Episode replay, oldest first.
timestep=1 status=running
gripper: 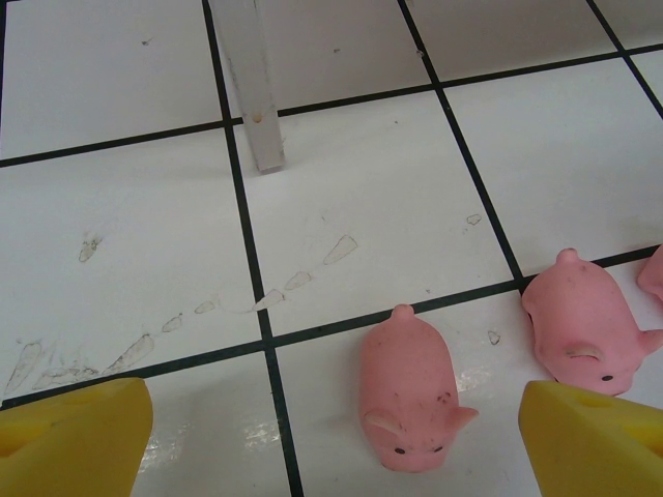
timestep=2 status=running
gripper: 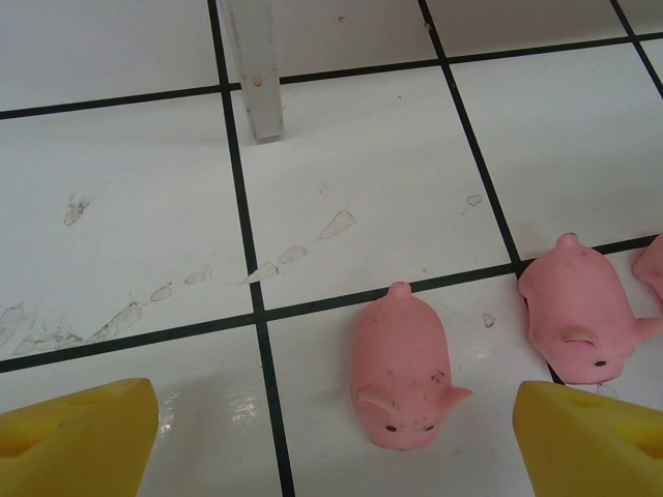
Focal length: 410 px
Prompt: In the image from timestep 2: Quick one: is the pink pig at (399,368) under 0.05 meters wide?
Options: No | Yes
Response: Yes

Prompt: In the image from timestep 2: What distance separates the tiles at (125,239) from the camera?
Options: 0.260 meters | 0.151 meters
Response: 0.151 meters

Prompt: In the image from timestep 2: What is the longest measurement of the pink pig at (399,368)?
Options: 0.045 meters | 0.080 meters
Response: 0.045 meters

